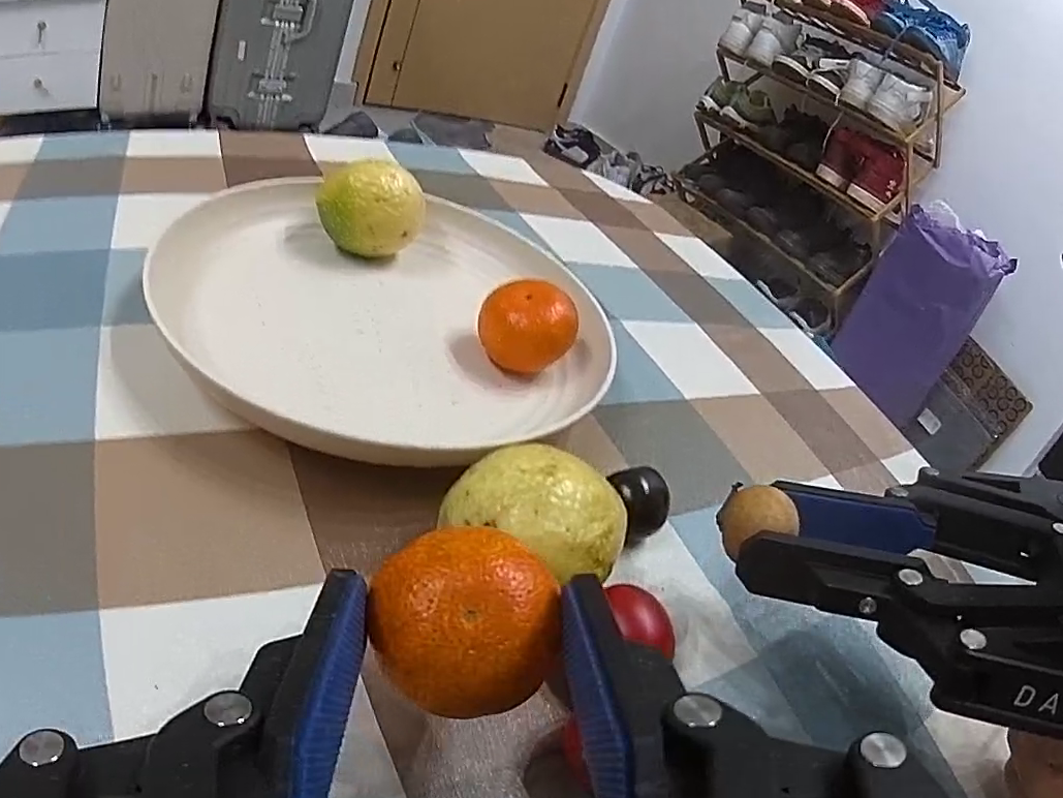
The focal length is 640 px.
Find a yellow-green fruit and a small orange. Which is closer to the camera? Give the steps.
Yellow-green fruit: pixel (370, 208), depth: about 31.6 cm
Small orange: pixel (528, 327), depth: about 28.3 cm
Comparison: 28.3 < 31.6
Closer: small orange
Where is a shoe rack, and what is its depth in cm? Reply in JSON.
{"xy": [822, 118], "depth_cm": 149.5}
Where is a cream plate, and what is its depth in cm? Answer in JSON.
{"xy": [275, 356], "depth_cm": 26.7}
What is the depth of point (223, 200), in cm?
30.7
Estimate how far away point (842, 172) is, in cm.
140.3
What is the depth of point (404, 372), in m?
0.284
